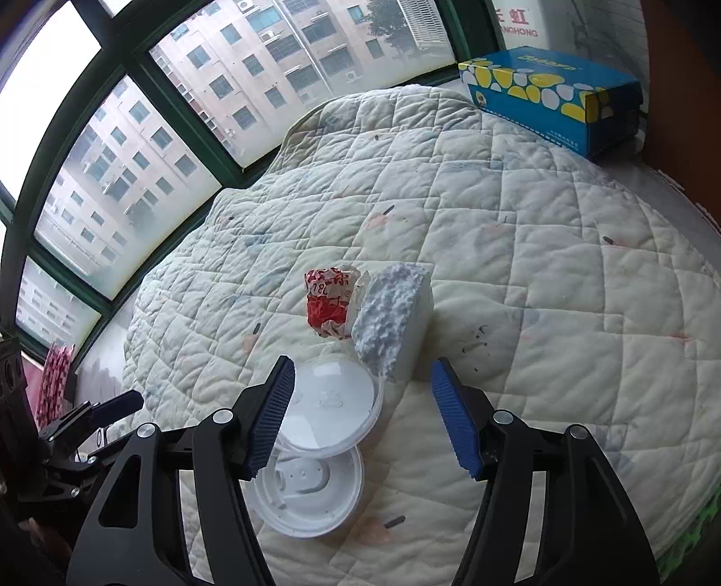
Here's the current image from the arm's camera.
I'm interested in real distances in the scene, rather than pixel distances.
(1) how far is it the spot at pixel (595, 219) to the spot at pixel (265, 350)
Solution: My estimate is 32.4 centimetres.
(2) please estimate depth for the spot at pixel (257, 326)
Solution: Approximately 27.0 centimetres.
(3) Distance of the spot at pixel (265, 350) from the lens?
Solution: Somewhere near 24.9 centimetres.
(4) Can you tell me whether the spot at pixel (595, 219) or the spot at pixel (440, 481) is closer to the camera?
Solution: The spot at pixel (440, 481) is the nearer one.
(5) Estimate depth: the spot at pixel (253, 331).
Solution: That's 26.9 centimetres.
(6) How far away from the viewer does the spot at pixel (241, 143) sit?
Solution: It's about 48.8 centimetres away.
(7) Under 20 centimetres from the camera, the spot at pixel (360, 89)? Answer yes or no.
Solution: No.
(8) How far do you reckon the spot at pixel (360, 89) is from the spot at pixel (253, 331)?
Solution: Estimated: 53.2 centimetres.
